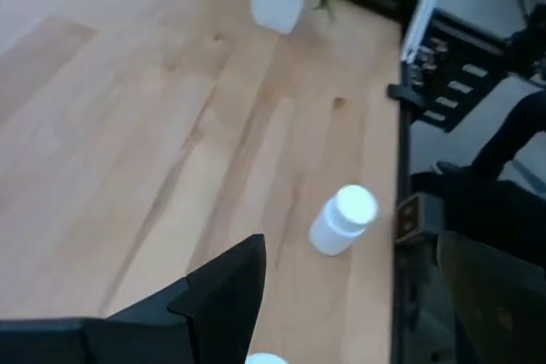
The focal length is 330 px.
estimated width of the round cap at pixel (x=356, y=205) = 37 mm.
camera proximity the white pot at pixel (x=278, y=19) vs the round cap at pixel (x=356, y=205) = The round cap.
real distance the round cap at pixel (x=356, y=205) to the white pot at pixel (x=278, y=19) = 305 mm.
